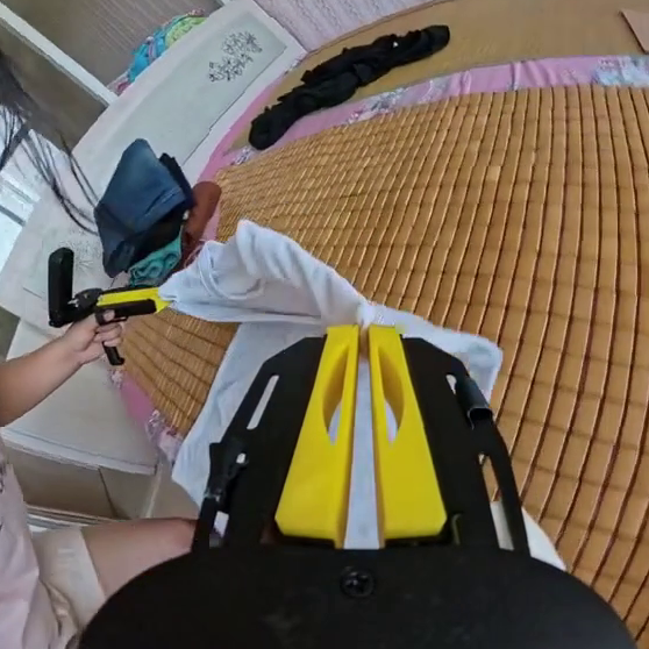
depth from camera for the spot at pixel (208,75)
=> 124.1 centimetres.
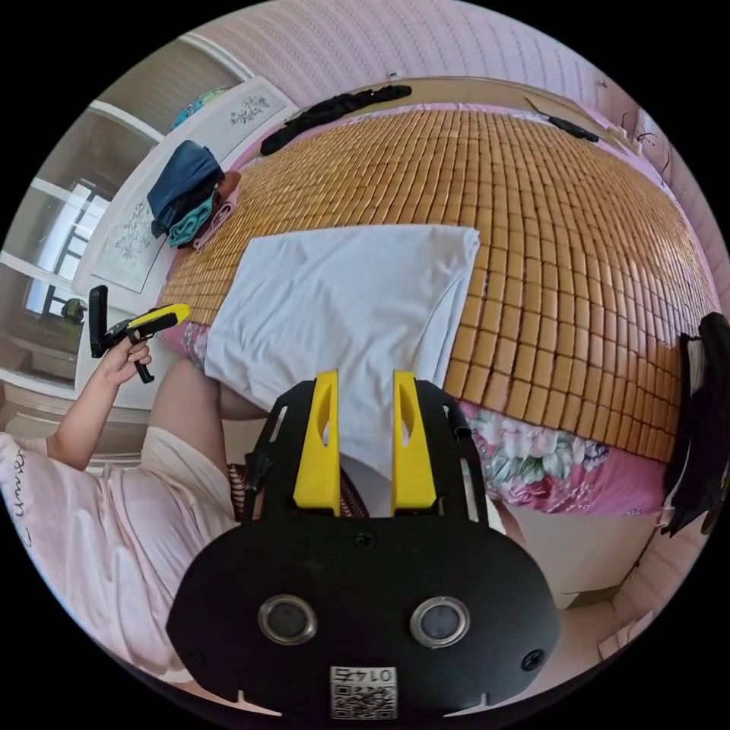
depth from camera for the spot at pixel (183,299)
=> 54.6 centimetres.
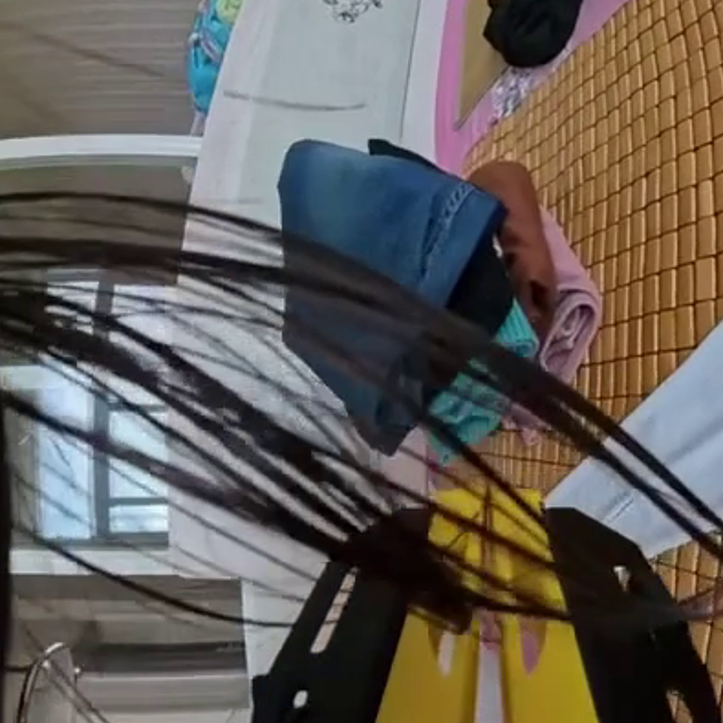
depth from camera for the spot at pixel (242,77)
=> 114.2 centimetres.
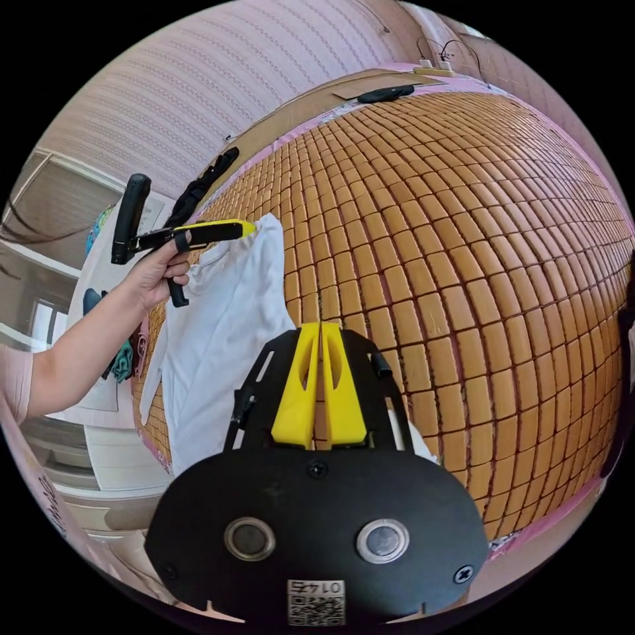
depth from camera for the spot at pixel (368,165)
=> 21.2 centimetres.
